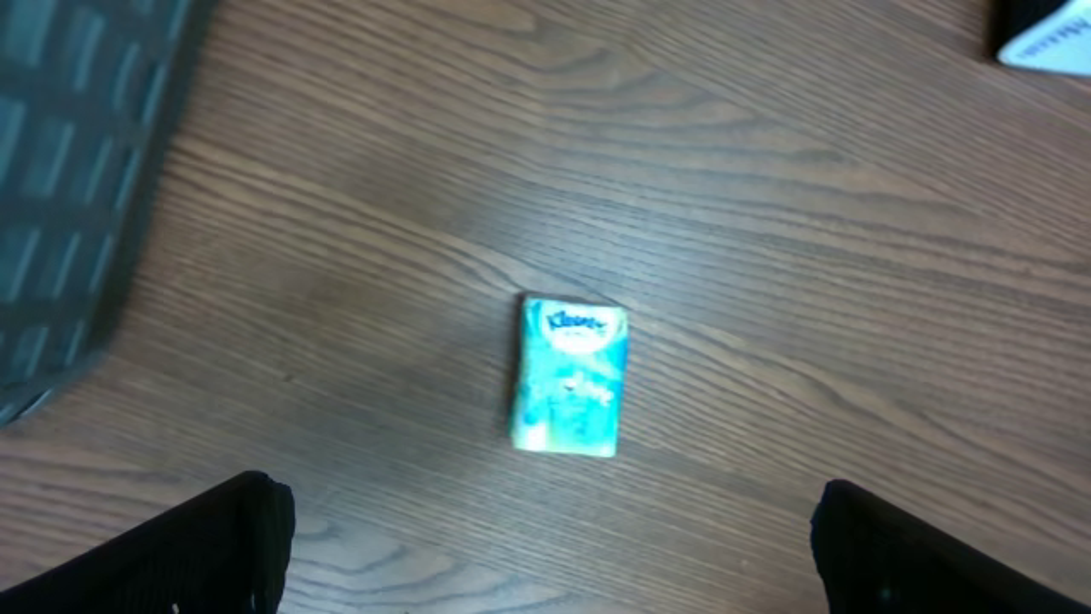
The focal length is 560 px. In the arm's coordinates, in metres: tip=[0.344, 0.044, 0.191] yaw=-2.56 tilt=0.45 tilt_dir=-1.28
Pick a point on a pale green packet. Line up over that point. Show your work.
Pale green packet: at (566, 418)
Going straight down, the gripper lands at: (493, 362)
Offset right in the image ≈ 0.034 m
Offset up in the image ≈ -0.023 m
Image right, in the arm's axes = (cos(yaw), sin(yaw)) = (cos(-2.56), sin(-2.56)) = (-0.836, -0.549)
Image up, in the arm's axes = (-sin(yaw), cos(yaw)) = (0.549, -0.836)
Move = offset right · image right + offset up · image up = 0.034 · (-0.836, -0.549) + (-0.023) · (0.549, -0.836) = (-0.041, 0.001) m
Target = tip + move = (0.344, 0.044) + (-0.041, 0.001) = (0.303, 0.045) m
Distance to move = √((-0.041)² + 0.001²) = 0.041 m
Lined up already (within 0.02 m)? 0.041 ≥ 0.02, so no
